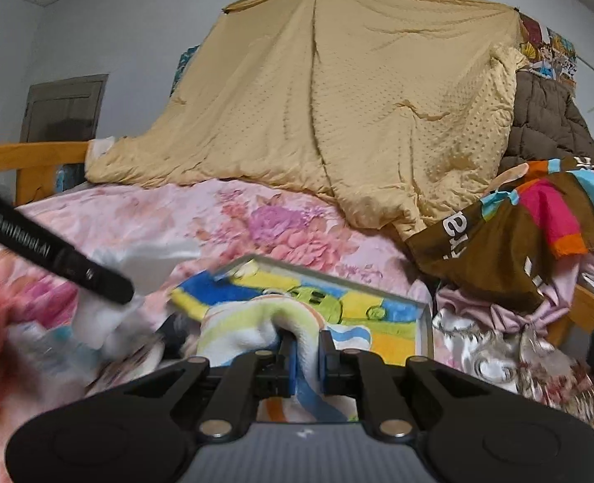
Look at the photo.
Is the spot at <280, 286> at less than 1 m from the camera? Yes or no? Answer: Yes
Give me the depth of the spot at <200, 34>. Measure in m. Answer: 1.135 m
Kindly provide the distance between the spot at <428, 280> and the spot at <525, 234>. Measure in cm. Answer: 25.4 cm
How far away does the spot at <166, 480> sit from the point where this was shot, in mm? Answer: 36 mm
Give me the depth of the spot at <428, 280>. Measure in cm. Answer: 63.4 cm
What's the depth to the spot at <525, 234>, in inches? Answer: 16.7 in
